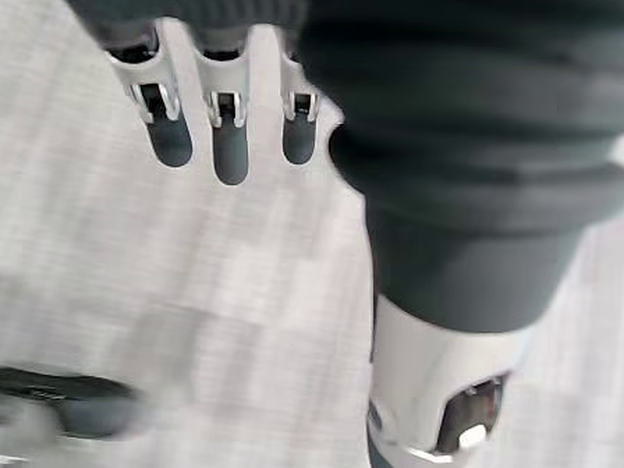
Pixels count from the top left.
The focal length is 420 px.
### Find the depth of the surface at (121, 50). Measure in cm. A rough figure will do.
12 centimetres, roughly.

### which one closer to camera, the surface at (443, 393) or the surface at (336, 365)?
Should be the surface at (443, 393).

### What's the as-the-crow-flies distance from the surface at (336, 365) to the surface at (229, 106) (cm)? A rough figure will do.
They're about 55 centimetres apart.

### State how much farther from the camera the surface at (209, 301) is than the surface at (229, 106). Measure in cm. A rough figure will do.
I'd say 41 centimetres.

